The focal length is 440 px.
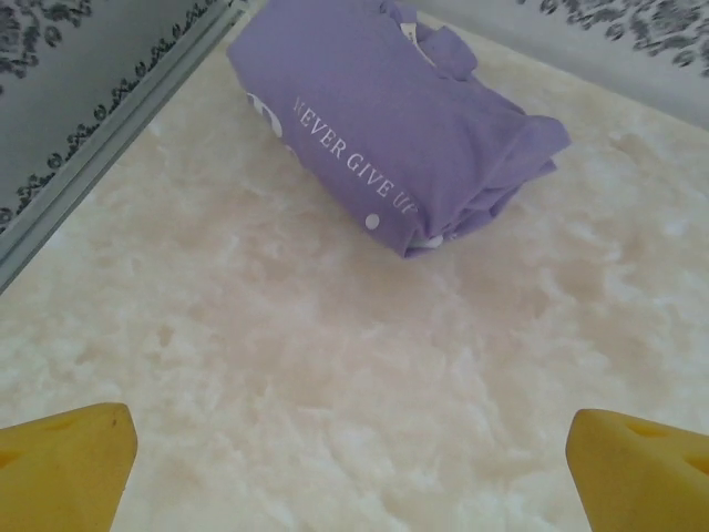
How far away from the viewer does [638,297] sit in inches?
12.53

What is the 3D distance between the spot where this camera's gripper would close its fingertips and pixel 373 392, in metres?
0.189

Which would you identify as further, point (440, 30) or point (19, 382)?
point (440, 30)

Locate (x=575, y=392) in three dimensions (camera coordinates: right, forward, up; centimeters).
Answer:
(15.2, 28.8, -8.2)

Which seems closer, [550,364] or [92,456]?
[92,456]

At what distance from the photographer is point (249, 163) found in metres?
0.334

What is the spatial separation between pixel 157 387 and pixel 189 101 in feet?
0.739

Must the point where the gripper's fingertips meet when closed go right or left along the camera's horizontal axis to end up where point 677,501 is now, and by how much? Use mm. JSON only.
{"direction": "right", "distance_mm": 49}

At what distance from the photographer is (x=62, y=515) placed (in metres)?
0.073

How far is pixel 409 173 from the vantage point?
0.929 feet

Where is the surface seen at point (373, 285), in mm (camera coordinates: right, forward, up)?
(19, 305, -11)

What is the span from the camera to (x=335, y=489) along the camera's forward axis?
0.254 m

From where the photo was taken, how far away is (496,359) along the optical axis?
292 mm

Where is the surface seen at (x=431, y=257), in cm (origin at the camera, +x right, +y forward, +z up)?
(6.1, 31.7, 0.9)

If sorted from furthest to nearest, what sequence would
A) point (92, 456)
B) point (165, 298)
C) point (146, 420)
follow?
point (165, 298) → point (146, 420) → point (92, 456)

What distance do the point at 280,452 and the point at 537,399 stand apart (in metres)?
0.168

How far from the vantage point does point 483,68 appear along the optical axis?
0.392 metres

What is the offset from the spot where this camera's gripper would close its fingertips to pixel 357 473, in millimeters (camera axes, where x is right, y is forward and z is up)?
(5, 165, -87)

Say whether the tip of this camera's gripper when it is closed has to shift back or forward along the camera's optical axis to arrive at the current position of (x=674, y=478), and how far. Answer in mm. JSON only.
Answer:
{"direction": "back", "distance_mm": 29}

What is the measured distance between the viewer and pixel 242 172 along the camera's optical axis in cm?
33.0

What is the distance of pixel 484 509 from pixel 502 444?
0.039 m

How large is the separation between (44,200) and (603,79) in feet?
1.593

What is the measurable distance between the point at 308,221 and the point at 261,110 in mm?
91

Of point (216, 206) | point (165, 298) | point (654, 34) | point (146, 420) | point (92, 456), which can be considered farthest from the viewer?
point (654, 34)

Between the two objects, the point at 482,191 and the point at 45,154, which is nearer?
the point at 482,191

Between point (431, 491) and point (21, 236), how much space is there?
12.97 inches

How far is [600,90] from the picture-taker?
39.4cm
